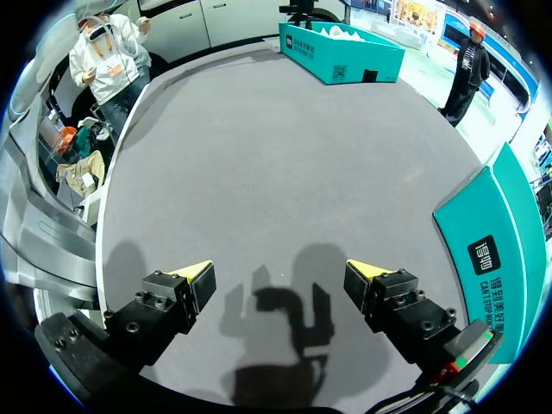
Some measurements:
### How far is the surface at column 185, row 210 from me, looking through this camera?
0.262 m

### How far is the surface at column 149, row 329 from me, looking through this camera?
0.037 m

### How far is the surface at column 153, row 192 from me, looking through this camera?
0.283 m

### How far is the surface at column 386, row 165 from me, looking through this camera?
0.279 m

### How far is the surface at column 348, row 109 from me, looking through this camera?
0.355 m

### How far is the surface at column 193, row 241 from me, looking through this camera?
0.238 m

